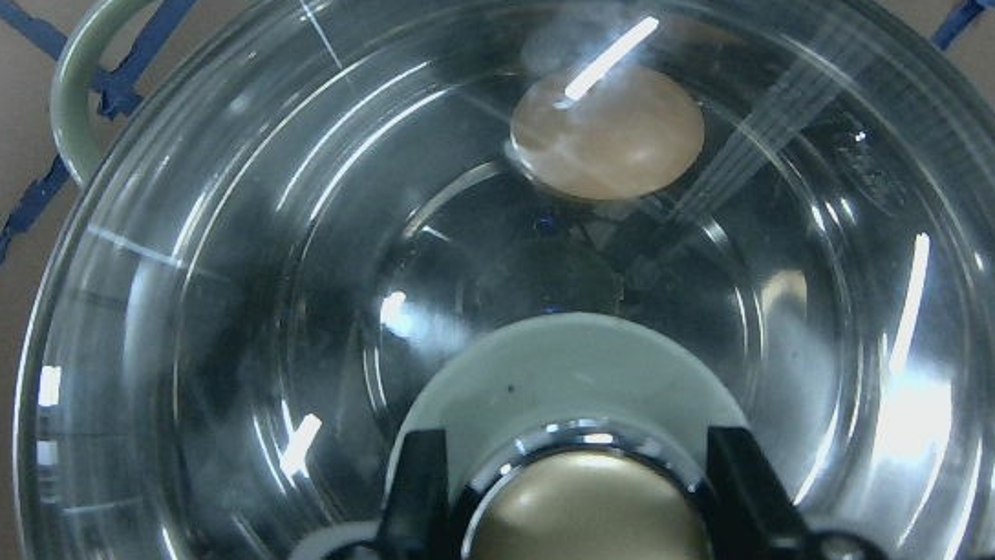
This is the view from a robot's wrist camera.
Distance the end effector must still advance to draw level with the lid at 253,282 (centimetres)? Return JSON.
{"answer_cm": 7.9}
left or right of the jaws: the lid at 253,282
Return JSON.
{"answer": "left"}
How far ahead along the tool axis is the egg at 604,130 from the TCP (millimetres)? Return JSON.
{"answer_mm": 110}
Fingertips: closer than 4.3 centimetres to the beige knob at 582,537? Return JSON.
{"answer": true}
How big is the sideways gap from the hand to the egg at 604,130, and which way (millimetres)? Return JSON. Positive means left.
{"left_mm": -16}
